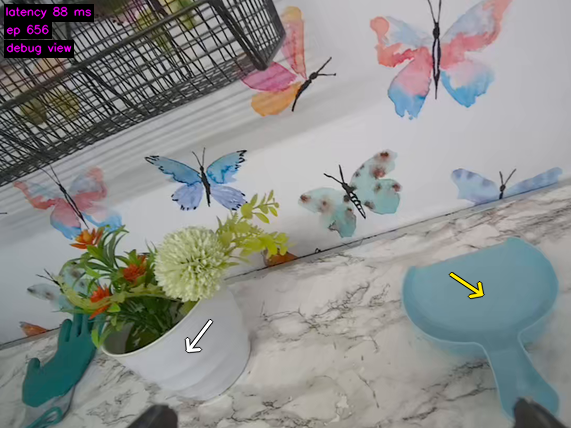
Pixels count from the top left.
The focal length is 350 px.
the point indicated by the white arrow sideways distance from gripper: left by 5.6 inches
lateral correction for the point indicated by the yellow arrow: right by 5.7 inches
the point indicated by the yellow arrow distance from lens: 13.9 inches
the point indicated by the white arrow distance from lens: 13.3 inches
